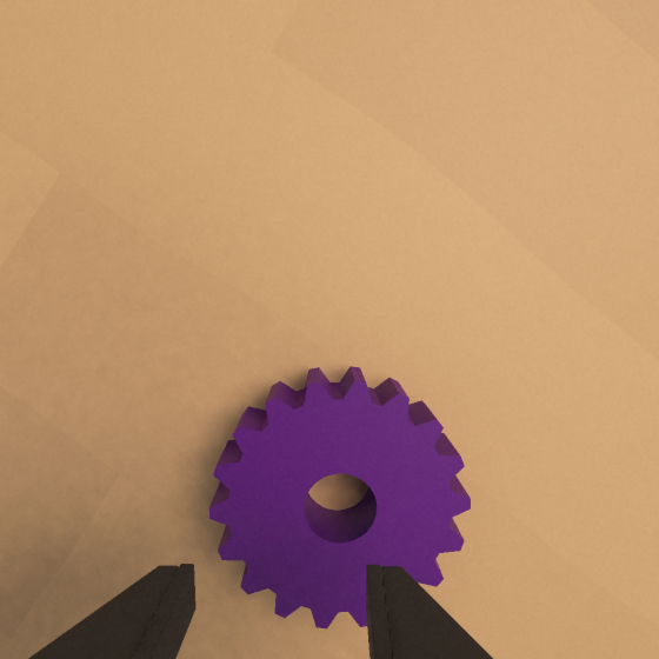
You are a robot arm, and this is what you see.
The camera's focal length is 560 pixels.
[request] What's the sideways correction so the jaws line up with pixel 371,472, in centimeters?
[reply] right: 1.7
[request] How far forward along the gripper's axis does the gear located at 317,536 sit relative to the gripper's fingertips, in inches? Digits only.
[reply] 1.0
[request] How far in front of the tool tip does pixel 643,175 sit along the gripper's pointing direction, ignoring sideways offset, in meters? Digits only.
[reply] 0.044
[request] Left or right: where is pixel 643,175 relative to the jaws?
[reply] right
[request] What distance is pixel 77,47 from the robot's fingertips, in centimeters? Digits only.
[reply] 11.8
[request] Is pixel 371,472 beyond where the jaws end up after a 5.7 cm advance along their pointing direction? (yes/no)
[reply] no
